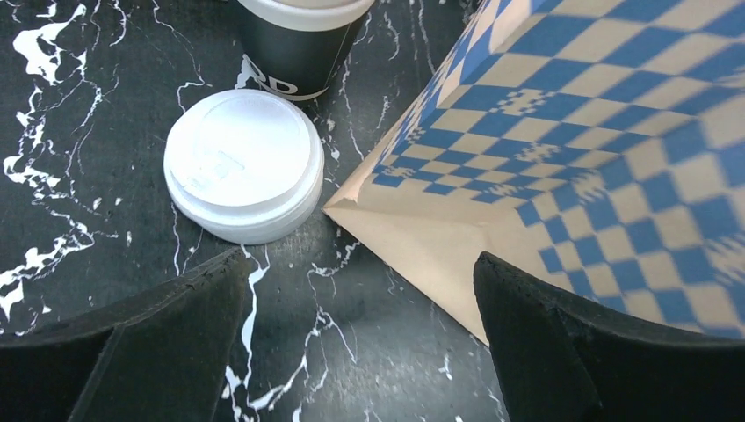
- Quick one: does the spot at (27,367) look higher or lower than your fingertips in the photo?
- lower
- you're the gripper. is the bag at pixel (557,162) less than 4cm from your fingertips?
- no
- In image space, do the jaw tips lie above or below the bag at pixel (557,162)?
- below
